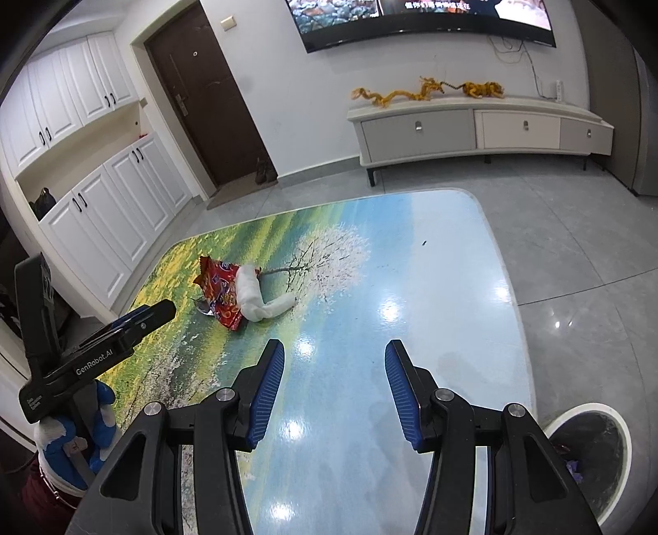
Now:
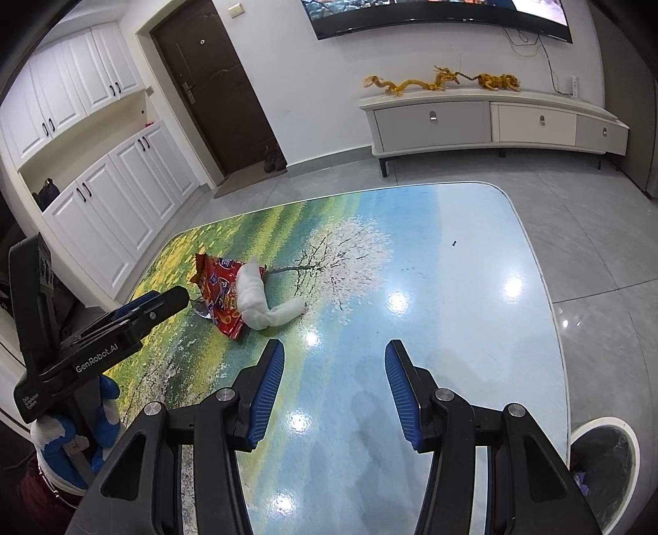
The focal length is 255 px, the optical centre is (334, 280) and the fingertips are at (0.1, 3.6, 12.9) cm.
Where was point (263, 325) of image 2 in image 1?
[259, 317]
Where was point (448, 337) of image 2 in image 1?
[420, 328]
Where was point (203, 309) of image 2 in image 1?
[205, 307]
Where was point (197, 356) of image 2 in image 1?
[200, 348]
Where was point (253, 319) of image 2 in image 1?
[251, 312]
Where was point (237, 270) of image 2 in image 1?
[236, 272]
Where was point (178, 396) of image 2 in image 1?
[182, 384]
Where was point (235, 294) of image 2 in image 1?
[234, 292]
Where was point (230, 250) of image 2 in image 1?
[228, 256]
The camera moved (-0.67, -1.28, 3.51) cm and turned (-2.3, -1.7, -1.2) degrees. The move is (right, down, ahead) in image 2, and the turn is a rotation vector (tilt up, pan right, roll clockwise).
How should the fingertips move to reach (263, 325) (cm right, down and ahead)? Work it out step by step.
Match in image 1: (259, 317)
Lens distortion: small
Without the rotation = (259, 317) rotated by (2.3, 1.7, 1.2) degrees = (267, 305)
Disparity in y = 305 - 325 = -20 px
Pixels from centre = 305 - 280 = 25 px
Depth = (focal length · move down - pixels from centre · move ahead) / disparity = (255 · (-1.28) - 25 · 3.51) / (-20) = (-326.4 - 87.75) / (-20) = -414.15 / (-20) = 20.7 cm
Right of the camera ≈ -6.0 cm
Down from the camera ≈ 3.7 cm
Offset = (right, down, depth) - fingertips = (-6.0, 3.7, 20.7) - (0.1, 3.6, 12.9) = (-6.1, 0.1, 7.8) cm
Between the fingers? no
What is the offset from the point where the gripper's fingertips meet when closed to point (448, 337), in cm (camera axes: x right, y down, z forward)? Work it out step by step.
Match in image 1: (420, 328)
Lens distortion: too large to triangulate
Depth ≈ 15.8 cm
Right of the camera ≈ 7.7 cm
Down from the camera ≈ 3.9 cm
Offset = (right, down, depth) - fingertips = (7.7, 3.9, 15.8) - (0.1, 3.6, 12.9) = (7.6, 0.3, 2.9) cm
Between the fingers? no
